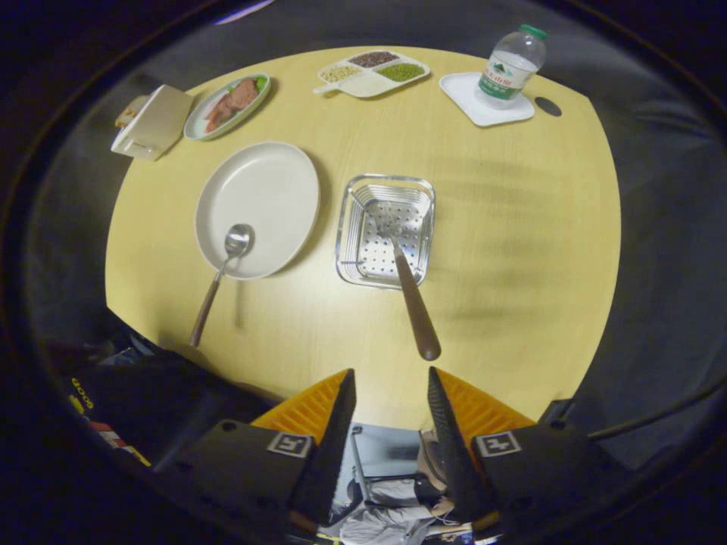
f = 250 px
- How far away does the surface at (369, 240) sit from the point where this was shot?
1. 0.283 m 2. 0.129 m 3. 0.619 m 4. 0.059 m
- 1. 0.283 m
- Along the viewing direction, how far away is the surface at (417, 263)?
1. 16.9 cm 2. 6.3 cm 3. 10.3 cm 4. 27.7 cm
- 4. 27.7 cm
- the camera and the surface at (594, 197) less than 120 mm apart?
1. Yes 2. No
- 2. No
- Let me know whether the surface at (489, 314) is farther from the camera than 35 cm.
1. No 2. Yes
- 1. No
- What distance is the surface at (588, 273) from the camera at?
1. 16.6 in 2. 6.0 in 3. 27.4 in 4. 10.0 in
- 4. 10.0 in
